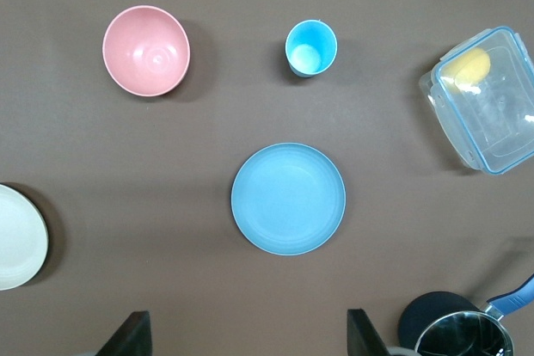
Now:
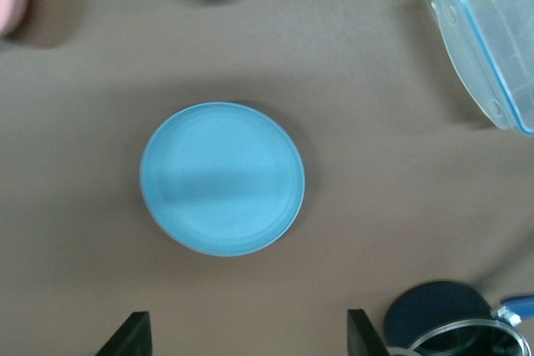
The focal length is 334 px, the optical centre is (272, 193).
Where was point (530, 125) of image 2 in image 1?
[494, 168]
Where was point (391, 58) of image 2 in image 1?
[404, 124]
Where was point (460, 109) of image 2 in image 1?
[448, 160]
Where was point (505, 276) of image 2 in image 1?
[489, 289]
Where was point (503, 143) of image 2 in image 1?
[478, 185]
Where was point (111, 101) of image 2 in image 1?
[219, 138]
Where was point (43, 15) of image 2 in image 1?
[189, 83]
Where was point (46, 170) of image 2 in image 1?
[161, 182]
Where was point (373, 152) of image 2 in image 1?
[391, 185]
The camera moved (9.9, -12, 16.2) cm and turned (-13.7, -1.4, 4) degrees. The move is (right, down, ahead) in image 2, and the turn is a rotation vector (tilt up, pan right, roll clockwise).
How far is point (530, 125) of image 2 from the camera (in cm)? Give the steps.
Same point in image 1: (494, 168)
Lens distortion: small
Without the rotation = (494, 168) rotated by (13.7, 1.4, -4) degrees = (513, 66)
Disparity in y = 66 - 125 = -59 px
Pixels from centre = 66 - 193 = -127 px
Depth = (focal length * move down - pixels from centre * move ahead) / disparity = (334 * (-12) - (-127) * 16.2) / (-59) = (-4008 - (-2057.4)) / (-59) = -1950.6 / (-59) = 33.1 cm
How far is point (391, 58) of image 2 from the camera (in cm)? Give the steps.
Same point in image 1: (404, 124)
Lens distortion: small
Without the rotation = (404, 124) rotated by (13.7, 1.4, -4) degrees = (417, 23)
Disparity in y = 23 - 58 = -35 px
Pixels from centre = 23 - 193 = -170 px
Depth = (focal length * move down - pixels from centre * move ahead) / disparity = (334 * (-12) - (-170) * 16.2) / (-35) = (-4008 - (-2754)) / (-35) = -1254 / (-35) = 35.8 cm
